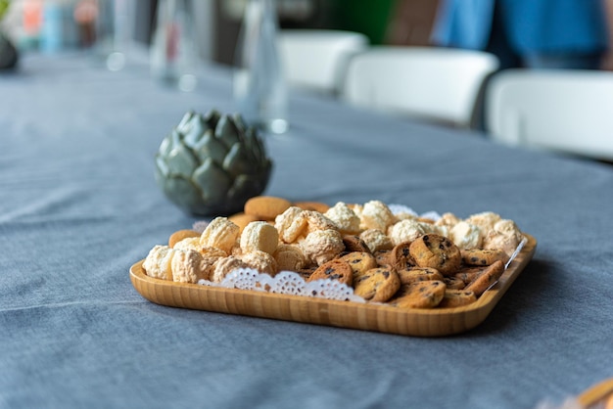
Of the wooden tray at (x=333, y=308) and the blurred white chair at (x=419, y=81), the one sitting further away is the blurred white chair.
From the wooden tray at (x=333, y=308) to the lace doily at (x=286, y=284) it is 5 centimeters.
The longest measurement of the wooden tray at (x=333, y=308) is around 31 centimeters.
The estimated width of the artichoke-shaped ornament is 12 centimeters.
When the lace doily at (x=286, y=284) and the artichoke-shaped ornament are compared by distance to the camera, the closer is the lace doily.
